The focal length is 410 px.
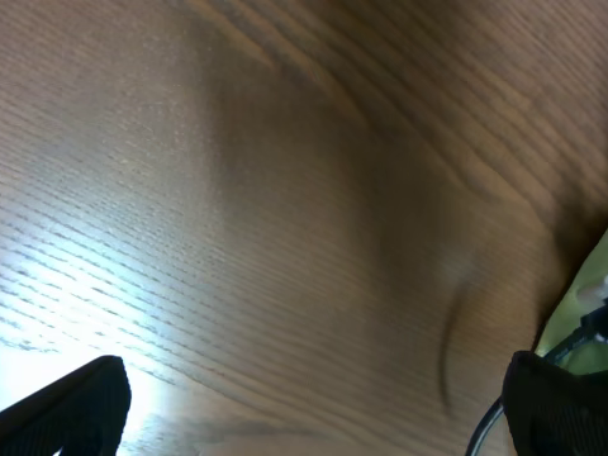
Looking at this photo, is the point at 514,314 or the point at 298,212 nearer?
the point at 298,212

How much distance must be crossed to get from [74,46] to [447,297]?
0.252 m

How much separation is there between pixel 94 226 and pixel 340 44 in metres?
0.160

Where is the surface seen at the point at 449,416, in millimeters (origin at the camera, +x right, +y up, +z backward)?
(102, -133, -287)

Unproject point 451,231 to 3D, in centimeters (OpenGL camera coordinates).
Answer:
(9.4, -0.2, -26.1)

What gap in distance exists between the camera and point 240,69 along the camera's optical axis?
0.697 feet

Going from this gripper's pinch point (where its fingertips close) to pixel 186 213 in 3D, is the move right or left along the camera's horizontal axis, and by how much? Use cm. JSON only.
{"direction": "left", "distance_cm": 6.2}

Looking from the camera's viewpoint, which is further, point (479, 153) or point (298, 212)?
point (479, 153)

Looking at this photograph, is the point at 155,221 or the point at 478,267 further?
the point at 478,267

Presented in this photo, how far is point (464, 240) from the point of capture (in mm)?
265

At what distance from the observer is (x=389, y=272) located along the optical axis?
255mm

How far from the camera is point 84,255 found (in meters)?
0.209

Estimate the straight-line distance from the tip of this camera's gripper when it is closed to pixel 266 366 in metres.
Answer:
0.159

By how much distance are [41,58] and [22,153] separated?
0.045m

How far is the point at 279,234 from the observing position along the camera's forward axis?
0.764 ft

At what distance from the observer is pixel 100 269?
21.2 cm

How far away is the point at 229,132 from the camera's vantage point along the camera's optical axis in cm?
21.7

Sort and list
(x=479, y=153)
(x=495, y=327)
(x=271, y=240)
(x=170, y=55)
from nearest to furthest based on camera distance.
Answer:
(x=170, y=55) < (x=271, y=240) < (x=479, y=153) < (x=495, y=327)

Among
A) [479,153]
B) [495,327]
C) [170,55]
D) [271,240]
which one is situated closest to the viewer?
[170,55]

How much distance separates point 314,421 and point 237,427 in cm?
4.9

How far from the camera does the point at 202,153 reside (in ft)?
0.705

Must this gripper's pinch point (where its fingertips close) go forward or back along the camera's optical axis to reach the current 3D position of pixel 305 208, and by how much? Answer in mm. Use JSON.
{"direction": "forward", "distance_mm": 139}

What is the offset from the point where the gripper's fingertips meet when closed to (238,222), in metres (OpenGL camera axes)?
(-0.036, 0.037, -0.131)

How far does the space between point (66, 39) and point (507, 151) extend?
25.4cm

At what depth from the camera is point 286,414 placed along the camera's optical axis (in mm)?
254

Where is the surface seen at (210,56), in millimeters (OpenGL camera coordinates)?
(-47, 87, -208)

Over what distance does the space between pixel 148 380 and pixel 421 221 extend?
7.24 inches
